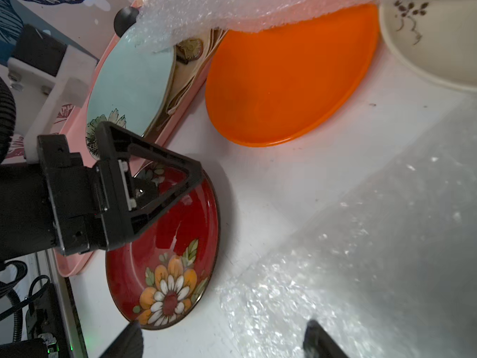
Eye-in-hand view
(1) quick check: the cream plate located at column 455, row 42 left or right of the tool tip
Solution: right
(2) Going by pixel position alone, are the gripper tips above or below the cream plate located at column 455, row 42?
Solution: below
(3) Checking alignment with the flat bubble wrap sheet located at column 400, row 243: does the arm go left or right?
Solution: right
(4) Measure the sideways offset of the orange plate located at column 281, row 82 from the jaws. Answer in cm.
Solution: 5.1 right
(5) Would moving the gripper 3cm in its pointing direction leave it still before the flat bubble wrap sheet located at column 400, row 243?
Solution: yes
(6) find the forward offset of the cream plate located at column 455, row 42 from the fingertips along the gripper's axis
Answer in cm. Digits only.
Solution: 10.9
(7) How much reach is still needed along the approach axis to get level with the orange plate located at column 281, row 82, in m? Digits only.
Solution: 0.169
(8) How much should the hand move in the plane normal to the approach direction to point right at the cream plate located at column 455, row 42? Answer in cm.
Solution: 14.2 right, 10.2 up
